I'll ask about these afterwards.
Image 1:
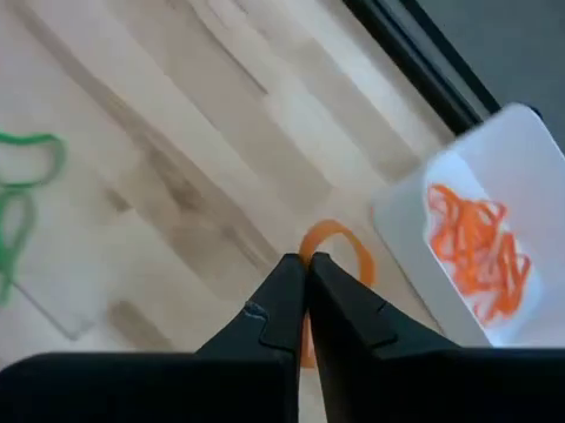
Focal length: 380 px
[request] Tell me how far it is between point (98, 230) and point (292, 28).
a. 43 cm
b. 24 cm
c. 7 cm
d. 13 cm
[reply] b. 24 cm
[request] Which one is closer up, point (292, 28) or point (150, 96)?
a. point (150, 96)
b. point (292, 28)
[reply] a. point (150, 96)
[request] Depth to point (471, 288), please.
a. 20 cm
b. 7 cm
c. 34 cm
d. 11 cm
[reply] c. 34 cm
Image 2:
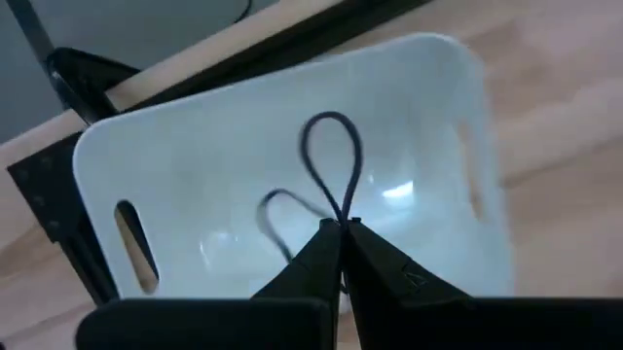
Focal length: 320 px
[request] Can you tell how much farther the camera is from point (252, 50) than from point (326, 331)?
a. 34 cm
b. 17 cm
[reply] b. 17 cm
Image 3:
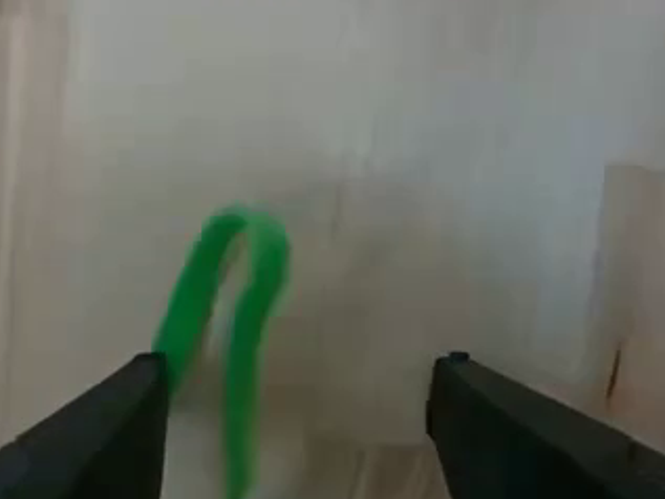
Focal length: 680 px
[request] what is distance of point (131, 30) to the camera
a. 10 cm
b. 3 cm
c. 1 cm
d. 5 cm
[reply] a. 10 cm
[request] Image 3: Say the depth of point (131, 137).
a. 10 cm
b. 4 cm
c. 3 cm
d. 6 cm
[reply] a. 10 cm
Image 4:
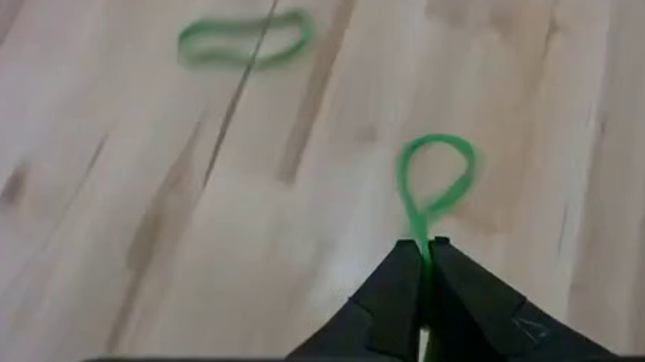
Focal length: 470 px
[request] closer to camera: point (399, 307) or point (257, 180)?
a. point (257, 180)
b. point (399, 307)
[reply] b. point (399, 307)
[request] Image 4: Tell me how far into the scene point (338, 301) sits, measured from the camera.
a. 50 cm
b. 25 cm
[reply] b. 25 cm
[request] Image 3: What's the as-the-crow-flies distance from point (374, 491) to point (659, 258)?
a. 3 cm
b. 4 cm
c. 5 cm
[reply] c. 5 cm
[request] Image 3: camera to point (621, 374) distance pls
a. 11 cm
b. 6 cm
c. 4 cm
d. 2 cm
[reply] a. 11 cm
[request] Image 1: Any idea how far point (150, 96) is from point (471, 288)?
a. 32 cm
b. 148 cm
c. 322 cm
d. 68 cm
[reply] a. 32 cm
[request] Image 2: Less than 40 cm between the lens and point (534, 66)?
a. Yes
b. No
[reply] a. Yes
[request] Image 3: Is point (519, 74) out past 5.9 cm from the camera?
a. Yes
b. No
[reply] a. Yes
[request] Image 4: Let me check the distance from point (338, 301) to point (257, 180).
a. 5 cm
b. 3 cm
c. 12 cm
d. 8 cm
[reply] d. 8 cm
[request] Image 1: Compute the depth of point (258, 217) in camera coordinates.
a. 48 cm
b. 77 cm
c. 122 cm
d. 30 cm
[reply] d. 30 cm
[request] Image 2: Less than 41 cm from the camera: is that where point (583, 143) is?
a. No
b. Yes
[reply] b. Yes
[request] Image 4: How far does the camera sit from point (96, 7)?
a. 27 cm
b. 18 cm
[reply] a. 27 cm
